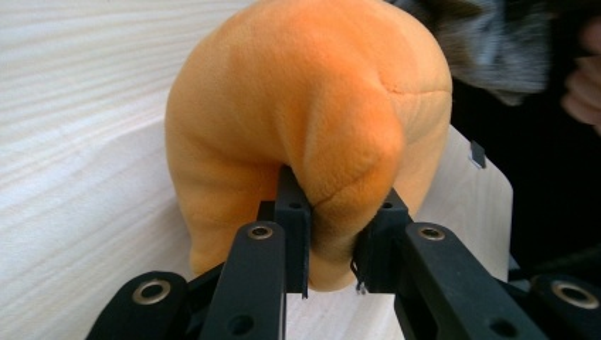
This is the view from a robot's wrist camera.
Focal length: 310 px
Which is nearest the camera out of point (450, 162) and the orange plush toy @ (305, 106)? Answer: orange plush toy @ (305, 106)
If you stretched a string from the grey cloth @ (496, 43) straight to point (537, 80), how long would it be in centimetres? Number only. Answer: 3.9
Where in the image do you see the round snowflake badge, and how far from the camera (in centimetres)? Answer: No round snowflake badge visible.
